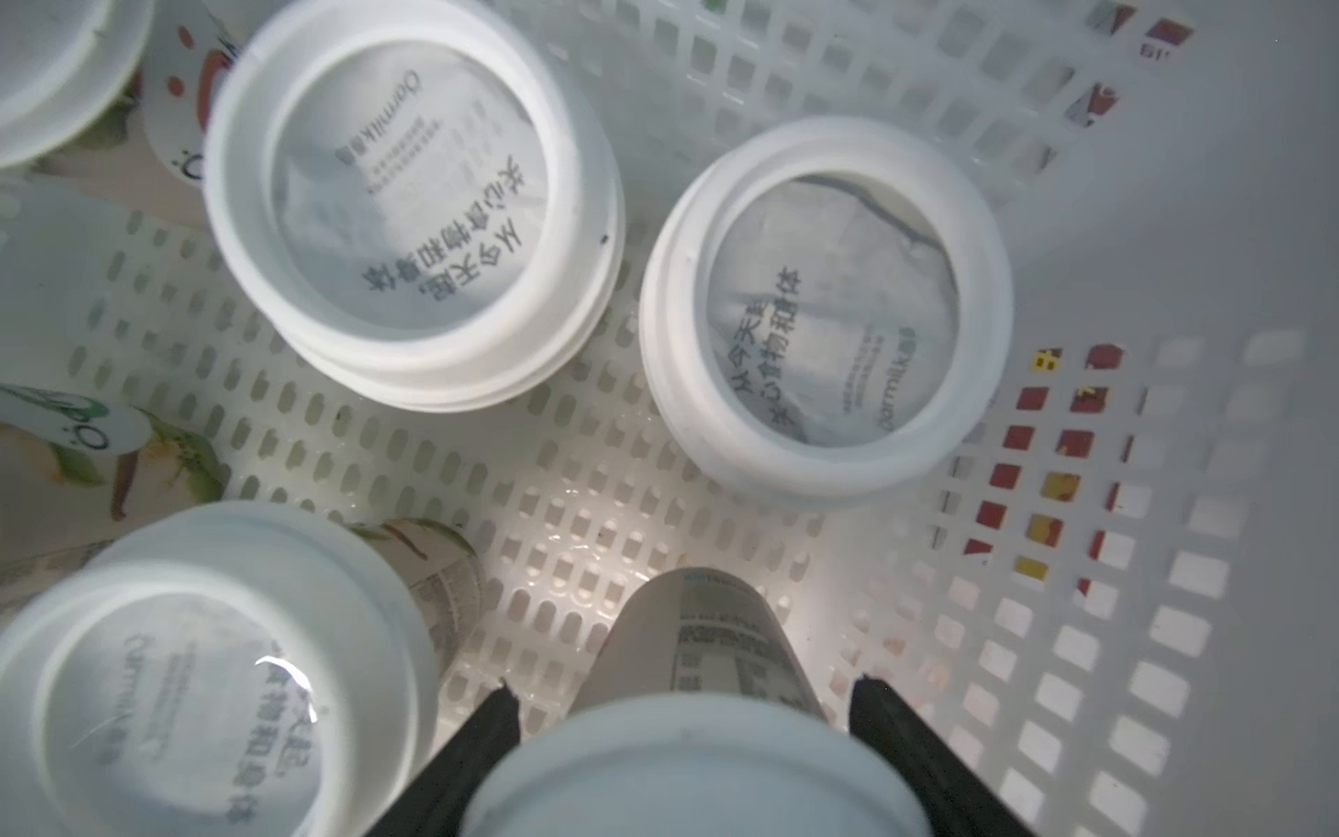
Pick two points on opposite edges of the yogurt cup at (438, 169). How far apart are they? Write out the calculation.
True size ~ 6.6 cm
Endpoints: (281, 333), (545, 60)
Apparent size = sqrt((545 - 281)**2 + (333 - 60)**2) = 380 px
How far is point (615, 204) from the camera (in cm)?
9.7
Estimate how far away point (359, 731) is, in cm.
8.3
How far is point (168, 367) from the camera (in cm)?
15.7
